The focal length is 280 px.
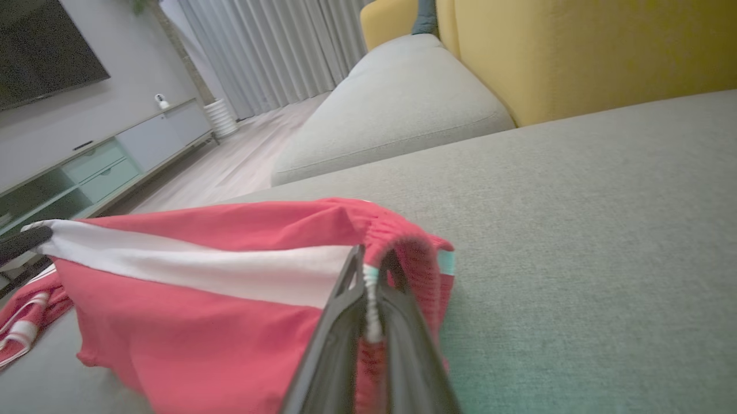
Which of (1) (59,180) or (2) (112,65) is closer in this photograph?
(1) (59,180)

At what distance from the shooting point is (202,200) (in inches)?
67.68

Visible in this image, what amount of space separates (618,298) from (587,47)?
0.430 metres

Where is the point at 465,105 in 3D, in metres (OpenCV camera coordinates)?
(0.201, -0.261, 0.589)

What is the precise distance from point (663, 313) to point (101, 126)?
325.8 centimetres

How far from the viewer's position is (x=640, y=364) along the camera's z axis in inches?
5.09

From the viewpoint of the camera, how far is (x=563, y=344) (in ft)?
0.480

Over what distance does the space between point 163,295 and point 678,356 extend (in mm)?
258

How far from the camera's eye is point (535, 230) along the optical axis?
20.7 centimetres

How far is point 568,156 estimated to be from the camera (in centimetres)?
26.9

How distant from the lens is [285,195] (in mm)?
415

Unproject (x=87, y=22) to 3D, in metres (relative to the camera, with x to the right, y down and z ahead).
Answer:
(-2.331, -1.724, 2.181)

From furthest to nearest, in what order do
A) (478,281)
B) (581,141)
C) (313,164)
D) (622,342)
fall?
(313,164)
(581,141)
(478,281)
(622,342)

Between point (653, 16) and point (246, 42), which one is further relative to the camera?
point (246, 42)

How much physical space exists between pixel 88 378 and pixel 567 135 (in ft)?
1.760

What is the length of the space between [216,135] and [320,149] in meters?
3.045

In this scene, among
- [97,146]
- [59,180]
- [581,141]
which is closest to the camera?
[581,141]

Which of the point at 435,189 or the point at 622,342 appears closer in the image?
the point at 622,342

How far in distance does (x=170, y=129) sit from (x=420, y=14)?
2256 millimetres

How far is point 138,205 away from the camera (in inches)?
82.00

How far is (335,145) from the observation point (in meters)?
0.633

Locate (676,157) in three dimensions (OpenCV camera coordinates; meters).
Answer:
(0.257, -0.061, 0.225)

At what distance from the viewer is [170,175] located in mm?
2575
